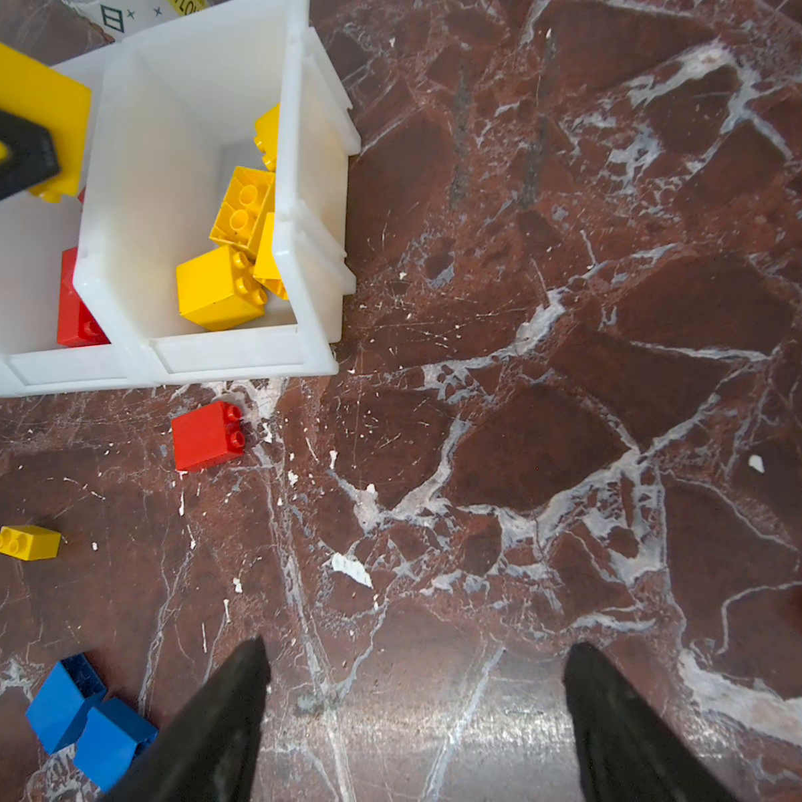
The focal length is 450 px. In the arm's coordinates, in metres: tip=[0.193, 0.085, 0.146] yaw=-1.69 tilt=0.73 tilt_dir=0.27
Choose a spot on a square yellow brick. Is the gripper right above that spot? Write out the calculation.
Square yellow brick: pixel (219, 291)
Going straight down, the gripper lands at: (496, 566)
Error right in the image: about -0.150 m
Error up in the image: about 0.144 m
Image right, in the arm's axes = (cos(yaw), sin(yaw)) = (cos(-1.69), sin(-1.69)) = (-0.119, -0.993)
Image up, in the arm's axes = (-sin(yaw), cos(yaw)) = (0.993, -0.119)
Move = error right * image right + error up * image up = -0.150 * (-0.119, -0.993) + 0.144 * (0.993, -0.119) = (0.161, 0.132) m
Target = tip + move = (0.193, 0.085) + (0.161, 0.132) = (0.354, 0.217) m
Length of the move = sqrt(0.161^2 + 0.132^2) = 0.208 m
Lined up (within 0.02 m)? 0.208 >= 0.02, so no
